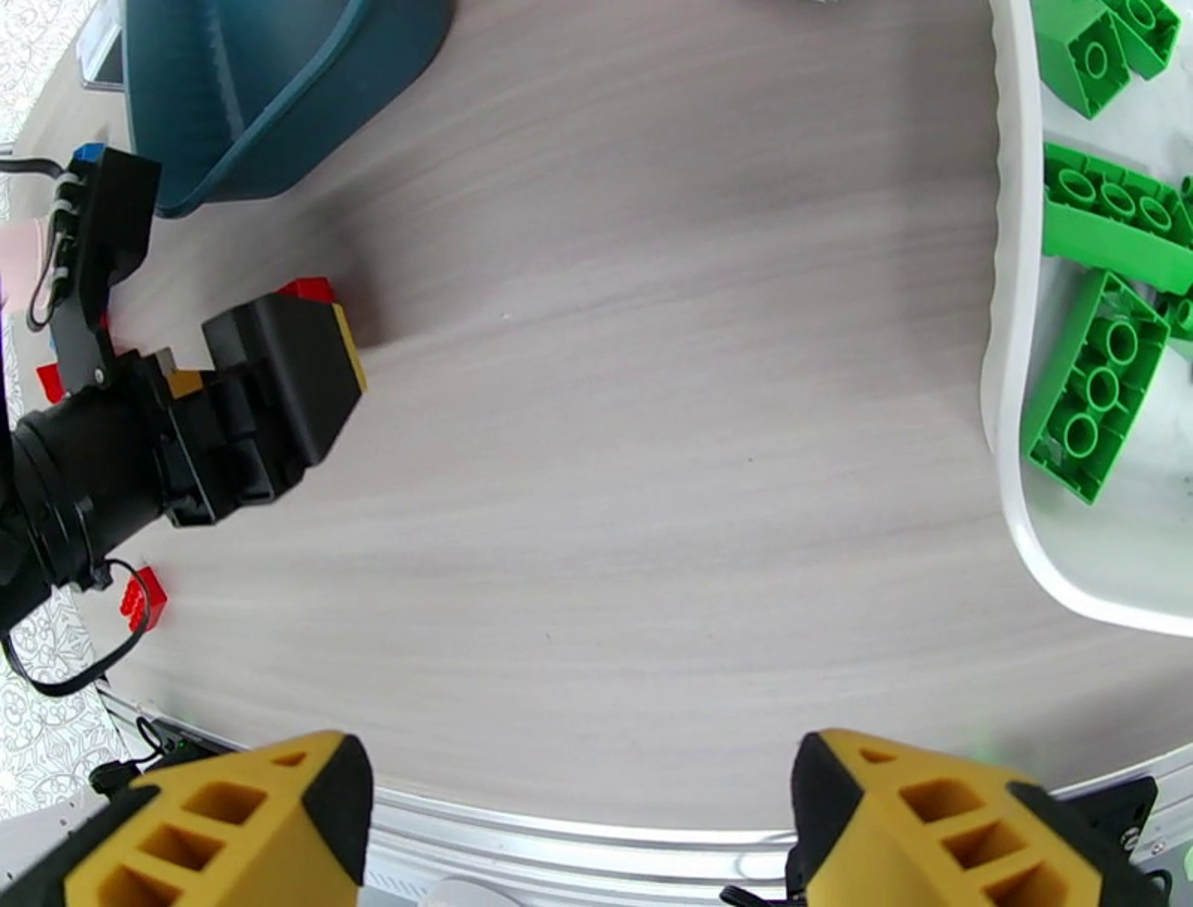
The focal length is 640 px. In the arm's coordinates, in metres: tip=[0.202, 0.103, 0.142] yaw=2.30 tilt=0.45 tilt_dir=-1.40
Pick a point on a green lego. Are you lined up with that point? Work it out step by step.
Green lego: at (1087, 399)
Where the gripper would land: (747, 517)
Offset right in the picture: about 0.108 m
Offset up in the picture: about 0.053 m
Picture right, in the arm's axes = (cos(yaw), sin(yaw)) = (cos(2.30), sin(2.30)) = (-0.666, 0.746)
Picture up, in the arm's axes = (-sin(yaw), cos(yaw)) = (-0.746, -0.666)
Move = offset right * picture right + offset up * picture up = 0.108 * (-0.666, 0.746) + 0.053 * (-0.746, -0.666) = (-0.111, 0.045) m
New position = tip + move = (0.202, 0.103) + (-0.111, 0.045) = (0.091, 0.148) m
Distance to move = sqrt((-0.111)^2 + 0.045^2) = 0.120 m
Lined up (within 0.02 m)? 0.120 >= 0.02, so no
